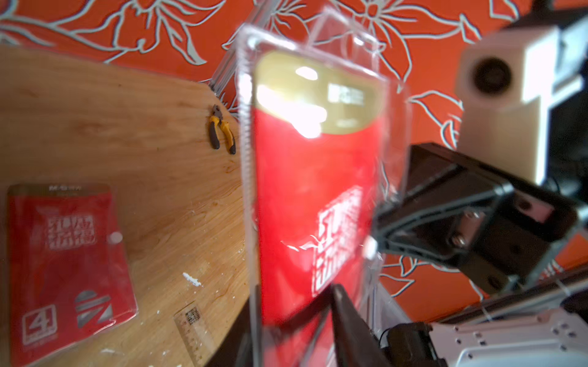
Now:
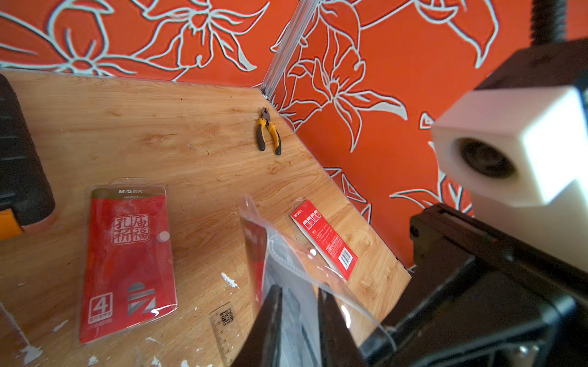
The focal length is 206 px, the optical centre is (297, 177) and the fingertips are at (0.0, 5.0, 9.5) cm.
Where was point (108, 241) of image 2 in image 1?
[38, 248]
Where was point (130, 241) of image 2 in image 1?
[71, 245]
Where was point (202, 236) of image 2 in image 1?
[158, 237]
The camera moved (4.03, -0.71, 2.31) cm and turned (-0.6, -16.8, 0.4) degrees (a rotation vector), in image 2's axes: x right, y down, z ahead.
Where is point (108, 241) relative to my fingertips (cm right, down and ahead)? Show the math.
In image 1: (38, 248)
Lens distortion: small
With the camera's turn undone = (38, 248) rotated by (0.6, 16.8, -0.4) degrees = (155, 230)
Shift in x = 155 - 108 = 47 px
Pixels from centre = 155 - 297 = -142 px
Depth = (focal length * move right - pixels from centre * move ahead) / shift = (206 * 4.03 - (-142) * 2.31) / 47 = (830.18 - (-328.02)) / 47 = 1158.2 / 47 = 24.6 cm
Right of the camera ~ -22.6 cm
Down from the camera ~ 7.2 cm
Offset = (right, down, depth) - fingertips = (-22.6, 7.2, 24.6) - (0.0, 5.0, 9.5) = (-22.6, 2.2, 15.1) cm
Would closing now pinch that exact spot? no
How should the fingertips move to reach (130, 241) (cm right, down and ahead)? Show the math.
In image 1: (71, 245)
Lens distortion: small
With the camera's turn undone = (71, 245) rotated by (0.6, 16.8, -0.4) degrees = (175, 229)
Shift in x = 175 - 130 = 45 px
Pixels from centre = 175 - 297 = -122 px
Depth = (focal length * move right - pixels from centre * move ahead) / shift = (206 * 4.03 - (-122) * 2.31) / 45 = (830.18 - (-281.82)) / 45 = 1112 / 45 = 24.7 cm
Right of the camera ~ -20.1 cm
Down from the camera ~ 7.2 cm
Offset = (right, down, depth) - fingertips = (-20.1, 7.2, 24.7) - (0.0, 5.0, 9.5) = (-20.1, 2.2, 15.2) cm
Would closing now pinch that exact spot? no
